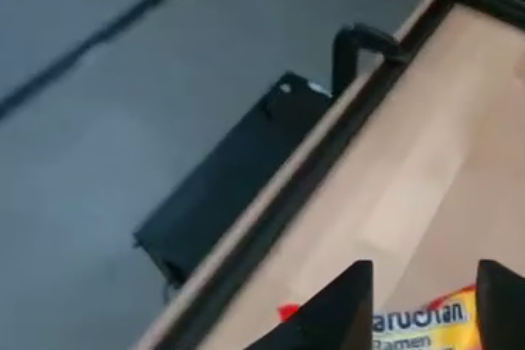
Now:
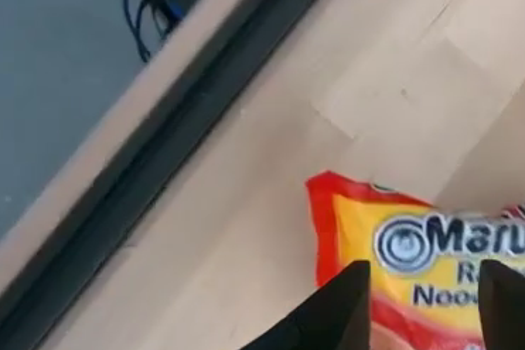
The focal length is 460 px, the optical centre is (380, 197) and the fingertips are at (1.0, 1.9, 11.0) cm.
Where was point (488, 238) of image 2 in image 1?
[384, 322]
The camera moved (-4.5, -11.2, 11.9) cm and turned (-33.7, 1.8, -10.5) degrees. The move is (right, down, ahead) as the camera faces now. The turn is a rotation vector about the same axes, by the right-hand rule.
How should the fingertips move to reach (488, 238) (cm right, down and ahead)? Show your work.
In image 1: (384, 322)
Lens distortion: small
Corrected for the turn = (384, 322) rotated by (33.7, -1.8, 10.5) degrees = (372, 42)
Disparity in y = 42 − 238 = -196 px
Pixels from centre = 42 − 197 = -155 px
Depth = (focal length × move down − pixels from centre × move ahead) / disparity = (460 × (-11.2) − (-155) × 11.9) / (-196) = (-5152 − (-1844.5)) / (-196) = -3307.5 / (-196) = 16.9 cm
Right of the camera = (x − centre x) × depth / focal length = (488 − 380) × 16.9 / 460 = 4.0 cm
Down from the camera = (y − centre y) × depth / focal length = (238 − 197) × 16.9 / 460 = 1.5 cm
Offset = (right, down, depth) − fingertips = (4.0, 1.5, 16.9) − (1.0, 1.9, 11.0) = (3.0, -0.4, 5.9) cm
Is that point where the fingertips would close? no
